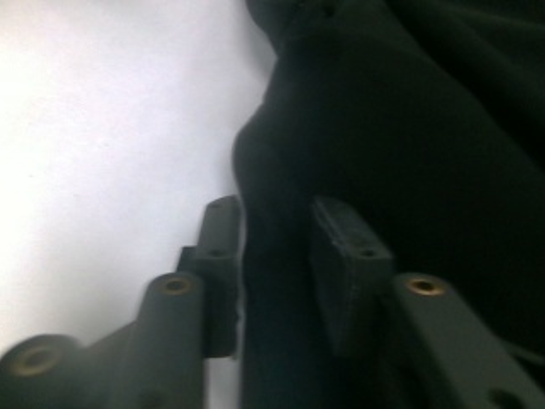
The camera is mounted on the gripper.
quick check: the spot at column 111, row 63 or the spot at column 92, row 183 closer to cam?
The spot at column 92, row 183.
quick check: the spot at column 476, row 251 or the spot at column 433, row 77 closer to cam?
The spot at column 476, row 251.
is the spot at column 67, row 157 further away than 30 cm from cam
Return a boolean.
False
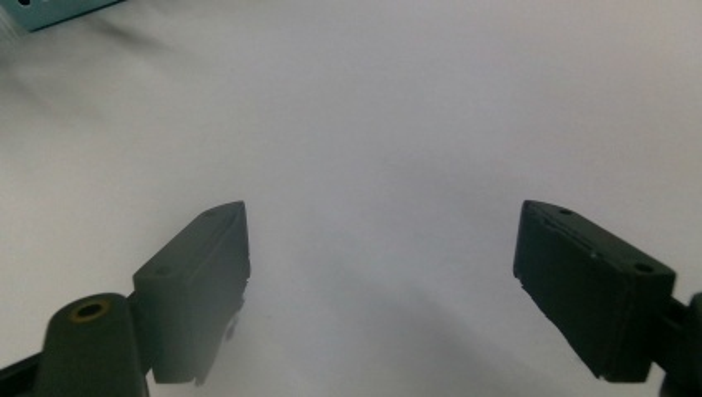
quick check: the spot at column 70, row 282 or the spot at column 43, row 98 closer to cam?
The spot at column 70, row 282.
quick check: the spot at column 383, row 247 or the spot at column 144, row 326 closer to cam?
The spot at column 144, row 326.
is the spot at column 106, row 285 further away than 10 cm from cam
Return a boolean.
True
